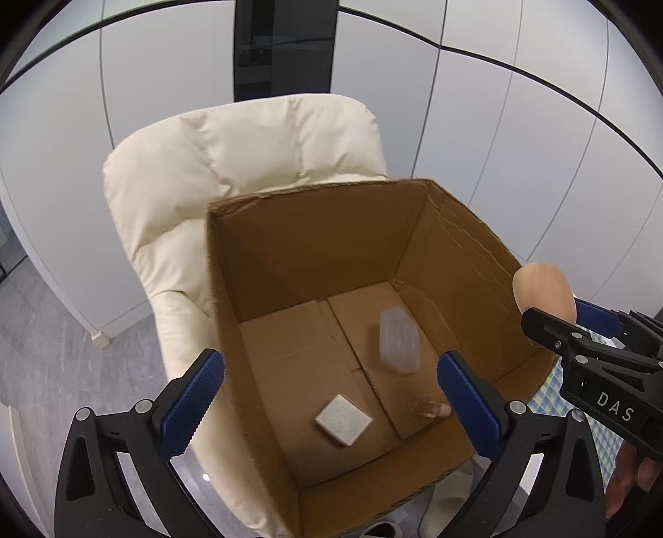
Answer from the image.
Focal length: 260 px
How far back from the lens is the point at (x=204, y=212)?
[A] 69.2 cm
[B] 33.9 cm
[B] 33.9 cm
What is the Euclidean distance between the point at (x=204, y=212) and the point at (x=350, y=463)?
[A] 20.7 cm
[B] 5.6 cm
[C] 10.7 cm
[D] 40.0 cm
[D] 40.0 cm
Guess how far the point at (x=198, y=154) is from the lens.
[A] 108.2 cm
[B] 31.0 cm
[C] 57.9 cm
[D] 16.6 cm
[B] 31.0 cm
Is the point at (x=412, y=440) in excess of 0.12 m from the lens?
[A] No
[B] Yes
[B] Yes
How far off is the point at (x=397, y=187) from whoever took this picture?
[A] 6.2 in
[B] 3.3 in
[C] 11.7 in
[C] 11.7 in
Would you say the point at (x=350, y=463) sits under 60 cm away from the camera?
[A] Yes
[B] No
[A] Yes
